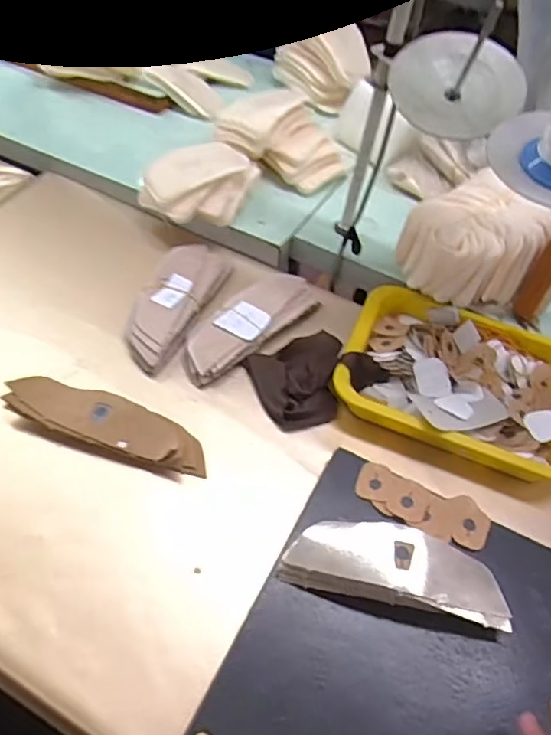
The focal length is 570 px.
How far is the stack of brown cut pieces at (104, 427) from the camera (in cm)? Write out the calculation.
Opposite edges: (5, 382), (205, 462)
Actual span ≈ 21.2 cm
Apparent span = √((205 - 5)² + (462 - 382)²) = 215 px
Distance = focal length × actual span / apparent span = 570 × 21.2 / 215 = 56.2 cm
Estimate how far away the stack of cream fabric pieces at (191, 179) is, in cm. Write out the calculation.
Opposite edges: (142, 177), (259, 177)
Actual span ≈ 15.4 cm
Apparent span = 259 - 142 = 117 px
Distance = focal length × actual span / apparent span = 570 × 15.4 / 117 = 75.0 cm
